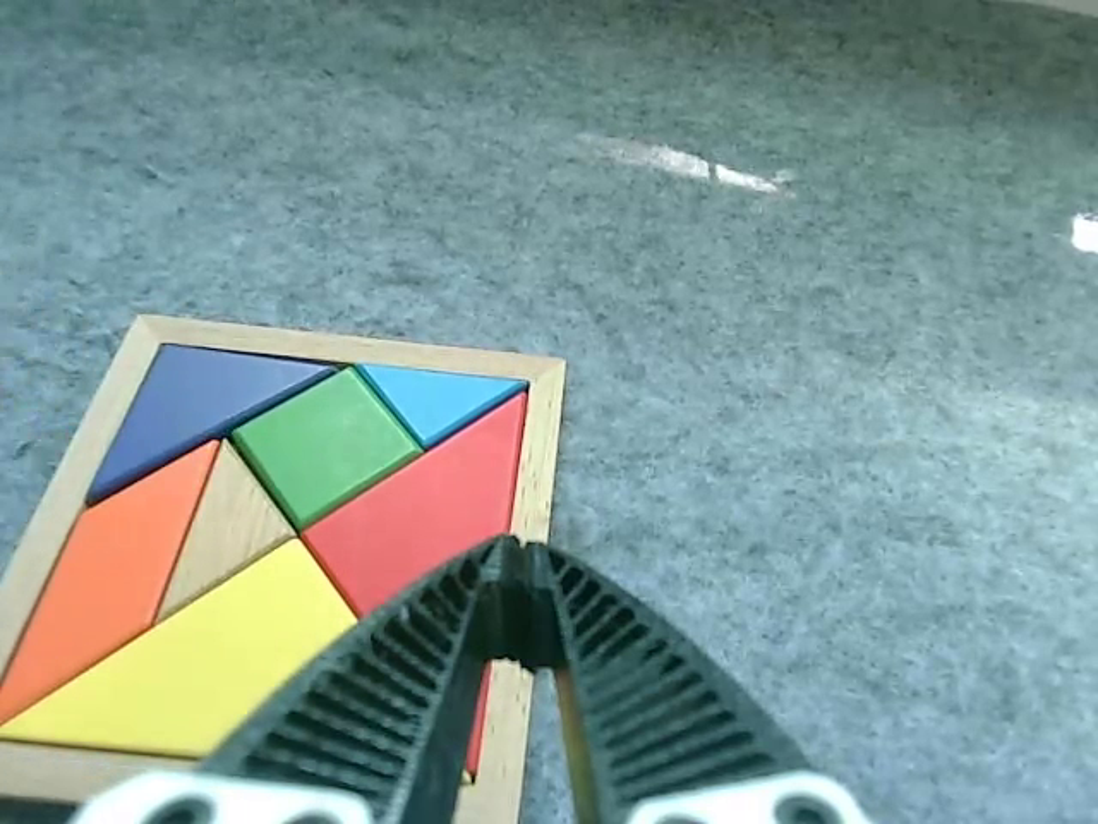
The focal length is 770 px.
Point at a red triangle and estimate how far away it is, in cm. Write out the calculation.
Location: (431, 505)
Edge pixels: (331, 576), (517, 459)
Size in pixels = sqrt((517 - 331)^2 + (576 - 459)^2) = 220 px
True size: about 5.2 cm
Depth = focal length * true size / size in pixels = 770 * 5.2 / 220 = 18.2 cm
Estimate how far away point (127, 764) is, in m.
0.152
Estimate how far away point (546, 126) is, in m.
0.290
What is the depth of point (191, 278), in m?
0.236
